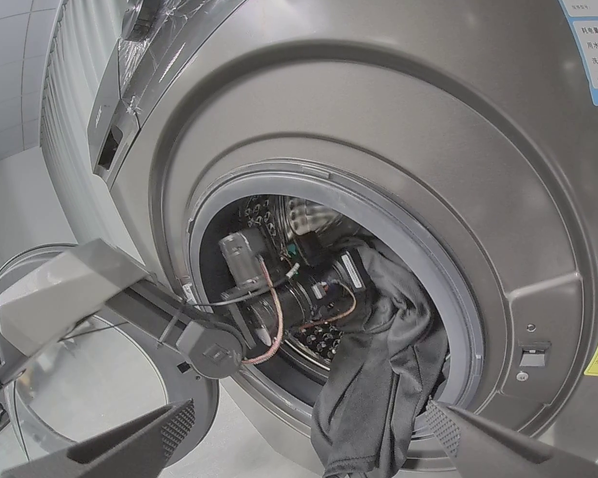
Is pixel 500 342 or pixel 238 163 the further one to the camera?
pixel 238 163

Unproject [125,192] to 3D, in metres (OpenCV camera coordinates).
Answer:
(-0.241, -0.072, 0.313)

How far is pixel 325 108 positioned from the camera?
135 millimetres

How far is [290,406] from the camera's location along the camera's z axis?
31.5 cm

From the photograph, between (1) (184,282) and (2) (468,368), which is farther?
(1) (184,282)

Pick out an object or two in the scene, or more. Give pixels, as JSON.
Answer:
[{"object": "hanging garment", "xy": [382, 371]}]

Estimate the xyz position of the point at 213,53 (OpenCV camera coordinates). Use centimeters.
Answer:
(-5.6, -12.5, 14.5)

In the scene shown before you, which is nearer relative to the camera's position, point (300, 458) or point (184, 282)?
point (184, 282)

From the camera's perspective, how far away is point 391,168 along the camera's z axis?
130mm

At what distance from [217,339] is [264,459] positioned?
55.5cm

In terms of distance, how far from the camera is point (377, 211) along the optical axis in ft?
0.449

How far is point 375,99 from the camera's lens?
117 millimetres

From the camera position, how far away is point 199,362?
21.0 centimetres

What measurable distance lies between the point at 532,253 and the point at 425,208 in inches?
2.42

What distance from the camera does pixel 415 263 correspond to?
13.6 centimetres

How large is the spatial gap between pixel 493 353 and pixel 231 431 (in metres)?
0.803

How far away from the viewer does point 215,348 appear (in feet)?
0.715

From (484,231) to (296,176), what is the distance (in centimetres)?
11.2
